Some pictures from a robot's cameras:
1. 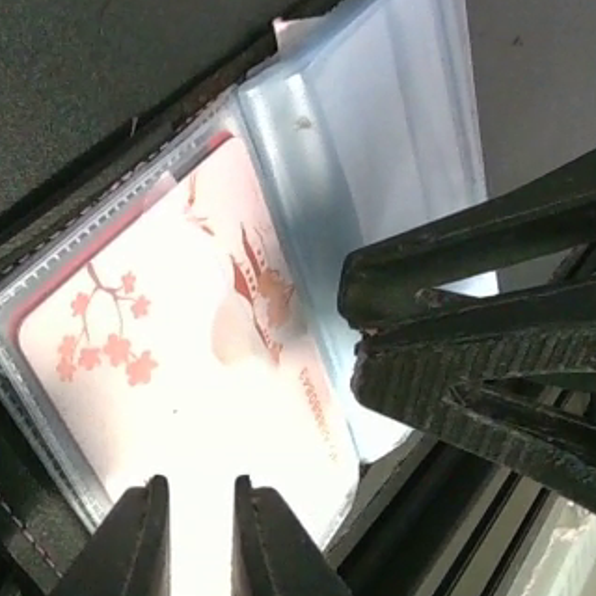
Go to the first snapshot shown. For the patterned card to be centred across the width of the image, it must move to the right.
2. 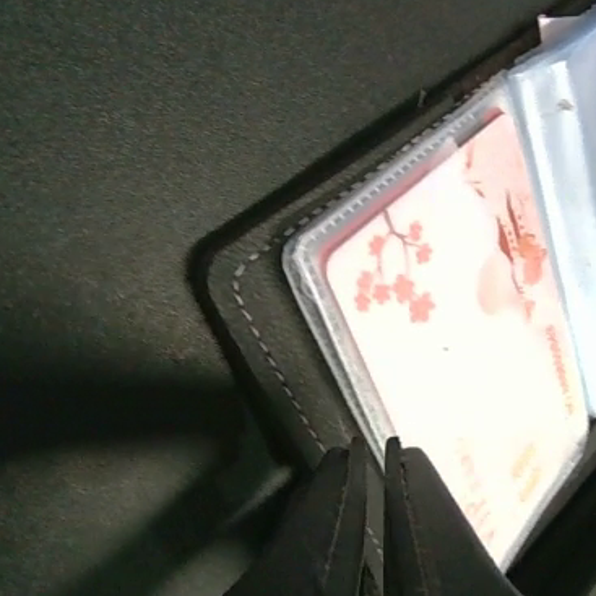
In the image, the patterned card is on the right.
